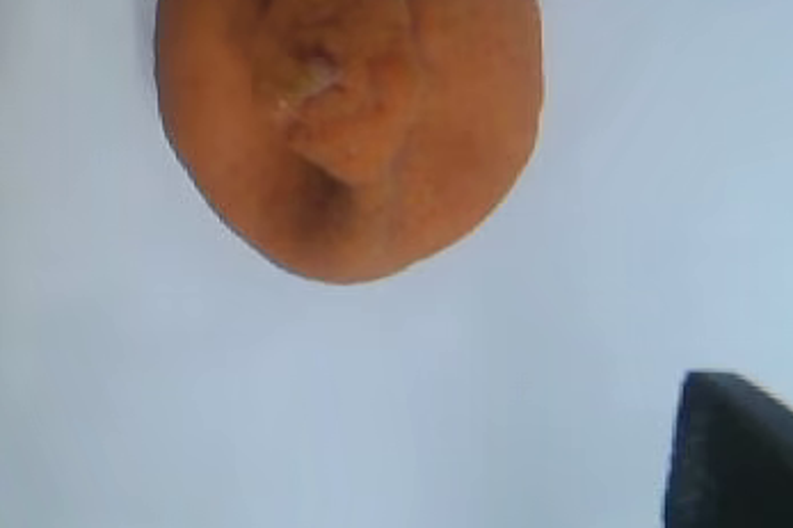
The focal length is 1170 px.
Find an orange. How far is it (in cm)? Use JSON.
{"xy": [350, 69], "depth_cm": 19.2}
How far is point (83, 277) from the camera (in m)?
0.28
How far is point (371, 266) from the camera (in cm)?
22.9
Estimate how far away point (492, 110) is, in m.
0.22
